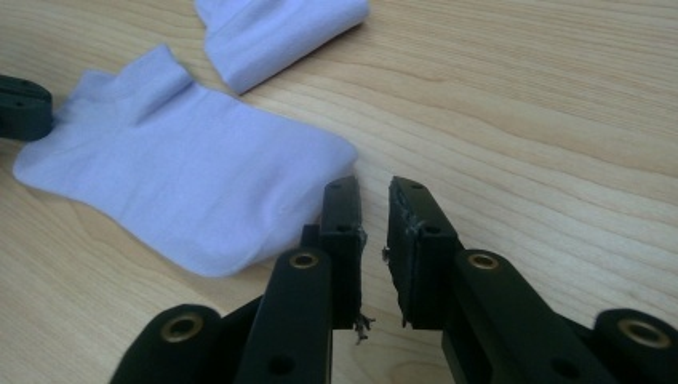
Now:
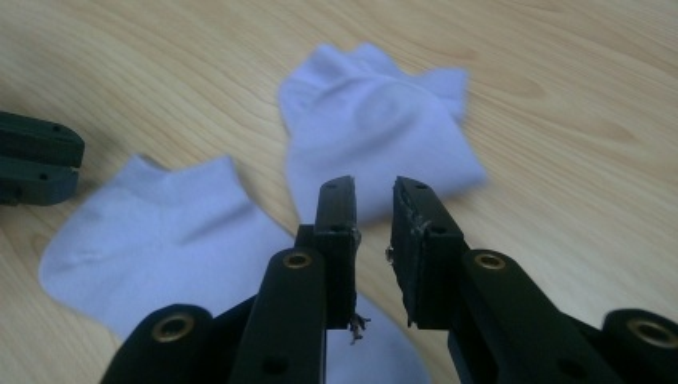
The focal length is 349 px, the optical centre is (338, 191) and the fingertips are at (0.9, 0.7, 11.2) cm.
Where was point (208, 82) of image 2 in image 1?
[136, 14]
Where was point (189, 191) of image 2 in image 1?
[136, 80]
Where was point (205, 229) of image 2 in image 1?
[154, 107]
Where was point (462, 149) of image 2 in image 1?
out of view
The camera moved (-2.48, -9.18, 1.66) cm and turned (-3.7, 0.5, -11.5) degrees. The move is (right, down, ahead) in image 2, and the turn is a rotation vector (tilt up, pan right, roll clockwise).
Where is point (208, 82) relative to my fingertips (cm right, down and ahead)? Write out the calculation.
Same point in image 1: (136, 14)
Lens distortion: small
With the camera's turn undone = (136, 14) rotated by (3.7, -0.5, 11.5) degrees = (167, -56)
Disparity in y = -56 − 82 = -138 px
Pixels from centre = -56 − 191 = -247 px
Depth = (focal length × move down − pixels from centre × move ahead) / disparity = (349 × (-9.18) − (-247) × 1.66) / (-138) = (-3203.82 − (-410.02)) / (-138) = -2793.8 / (-138) = 20.2 cm
Right of the camera = (x − centre x) × depth / focal length = (208 − 338) × 20.2 / 349 = -7.5 cm
Down from the camera = (y − centre y) × depth / focal length = (82 − 191) × 20.2 / 349 = -6.3 cm
Offset = (right, down, depth) − fingertips = (-7.5, -6.3, 20.2) − (0.9, 0.7, 11.2) = (-8.4, -7.0, 9.0) cm
If I closed now, would that point be between the fingertips? no
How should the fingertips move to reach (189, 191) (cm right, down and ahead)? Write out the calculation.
Same point in image 1: (136, 80)
Lens distortion: small
With the camera's turn undone = (136, 80) rotated by (3.7, -0.5, 11.5) degrees = (156, 14)
Disparity in y = 14 − 191 = -177 px
Pixels from centre = 14 − 191 = -177 px
Depth = (focal length × move down − pixels from centre × move ahead) / disparity = (349 × (-9.18) − (-177) × 1.66) / (-177) = (-3203.82 − (-293.82)) / (-177) = -2910 / (-177) = 16.4 cm
Right of the camera = (x − centre x) × depth / focal length = (189 − 338) × 16.4 / 349 = -7.0 cm
Down from the camera = (y − centre y) × depth / focal length = (191 − 191) × 16.4 / 349 = 0.0 cm
Offset = (right, down, depth) − fingertips = (-7.0, 0.0, 16.4) − (0.9, 0.7, 11.2) = (-7.9, -0.7, 5.2) cm
If I closed now, would that point be between the fingertips? no
